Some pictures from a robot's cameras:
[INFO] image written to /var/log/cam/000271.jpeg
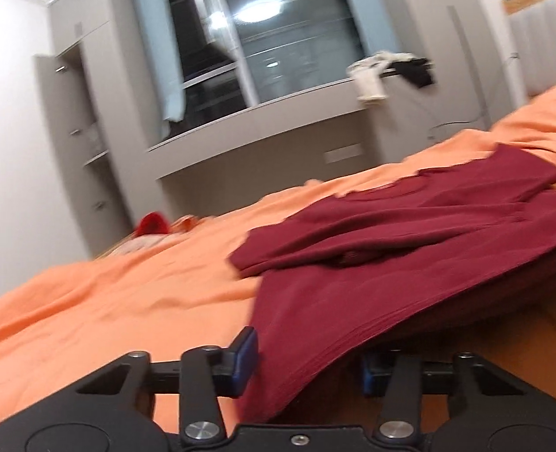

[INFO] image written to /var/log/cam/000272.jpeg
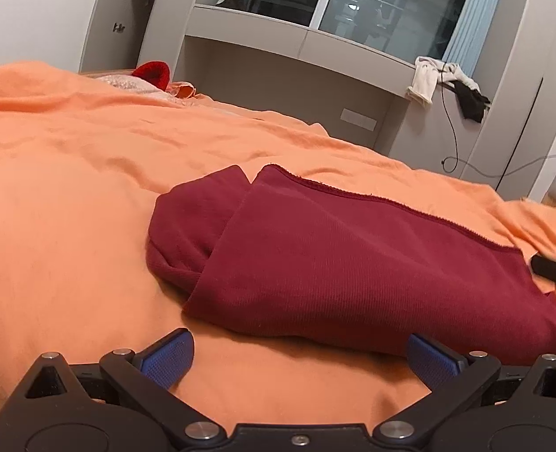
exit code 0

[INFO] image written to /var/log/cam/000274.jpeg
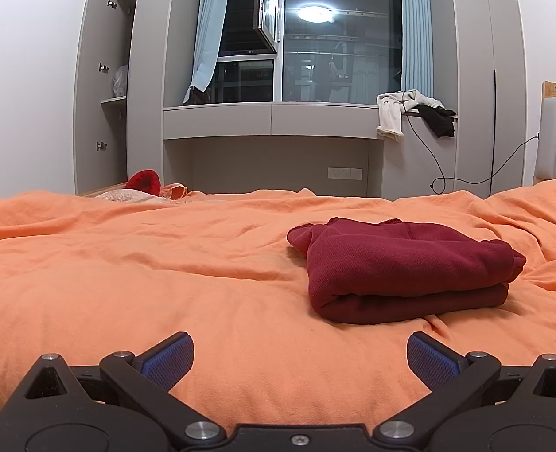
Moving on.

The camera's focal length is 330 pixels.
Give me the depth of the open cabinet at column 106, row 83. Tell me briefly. 79.8 in.
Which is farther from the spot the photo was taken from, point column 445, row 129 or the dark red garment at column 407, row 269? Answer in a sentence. Point column 445, row 129 is more distant.
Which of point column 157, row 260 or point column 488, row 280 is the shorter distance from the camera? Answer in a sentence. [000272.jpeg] It looks like point column 157, row 260 is nearer.
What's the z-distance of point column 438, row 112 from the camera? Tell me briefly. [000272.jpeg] Maybe 66.2 in.
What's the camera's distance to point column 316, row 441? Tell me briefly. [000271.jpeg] About 2.3 in.
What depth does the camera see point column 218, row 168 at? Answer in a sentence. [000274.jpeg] It's roughly 100.3 in from the lens.
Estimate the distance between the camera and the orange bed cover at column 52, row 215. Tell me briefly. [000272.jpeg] 6.8 in.
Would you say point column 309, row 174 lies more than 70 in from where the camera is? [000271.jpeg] yes
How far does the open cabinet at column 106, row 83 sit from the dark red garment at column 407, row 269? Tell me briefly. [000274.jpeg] Estimated: 97.9 in.
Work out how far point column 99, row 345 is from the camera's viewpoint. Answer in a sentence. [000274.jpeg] The depth is 7.3 in.
